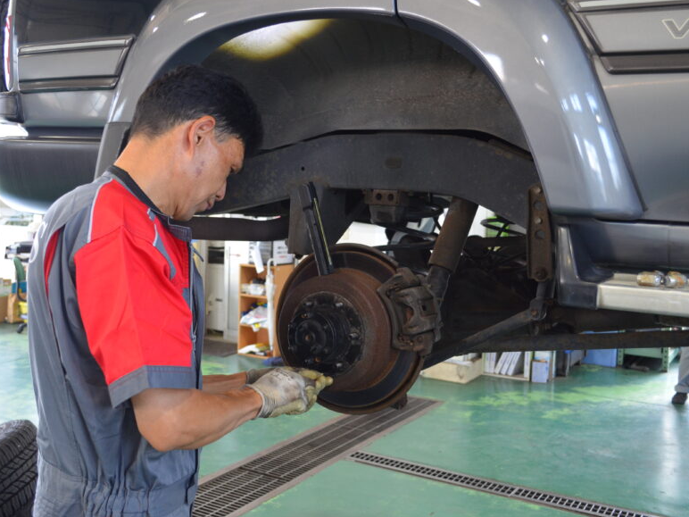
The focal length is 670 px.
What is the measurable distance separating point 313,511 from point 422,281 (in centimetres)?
172

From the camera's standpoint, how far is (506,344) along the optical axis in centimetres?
181

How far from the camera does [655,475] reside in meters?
3.52

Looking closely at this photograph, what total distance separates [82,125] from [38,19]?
31 cm

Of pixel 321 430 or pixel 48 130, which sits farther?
pixel 321 430

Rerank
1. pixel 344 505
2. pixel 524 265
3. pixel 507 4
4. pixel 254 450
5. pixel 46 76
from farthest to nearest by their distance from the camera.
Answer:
1. pixel 254 450
2. pixel 344 505
3. pixel 524 265
4. pixel 46 76
5. pixel 507 4

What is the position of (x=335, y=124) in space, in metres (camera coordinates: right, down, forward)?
(-0.02, -0.34, 1.72)

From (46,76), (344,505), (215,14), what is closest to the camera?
(215,14)

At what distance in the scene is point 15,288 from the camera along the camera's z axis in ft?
25.6

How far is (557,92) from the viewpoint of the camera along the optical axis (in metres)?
1.18

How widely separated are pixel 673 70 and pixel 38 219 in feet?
26.5

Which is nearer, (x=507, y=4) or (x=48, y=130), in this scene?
(x=507, y=4)

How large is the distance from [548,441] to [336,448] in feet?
4.22

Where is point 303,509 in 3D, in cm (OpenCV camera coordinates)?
(-18, 111, 297)

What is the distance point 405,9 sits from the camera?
128cm

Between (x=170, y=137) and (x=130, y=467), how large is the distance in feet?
1.93

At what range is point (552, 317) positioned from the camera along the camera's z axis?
6.01ft

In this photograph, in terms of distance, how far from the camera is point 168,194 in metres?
1.21

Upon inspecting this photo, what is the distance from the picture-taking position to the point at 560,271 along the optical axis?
1254 millimetres

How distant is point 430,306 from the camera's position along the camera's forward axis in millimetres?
1601

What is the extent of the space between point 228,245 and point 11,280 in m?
3.28

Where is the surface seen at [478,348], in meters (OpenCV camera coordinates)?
(0.36, 0.24, 1.78)

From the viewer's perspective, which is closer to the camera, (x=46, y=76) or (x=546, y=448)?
(x=46, y=76)
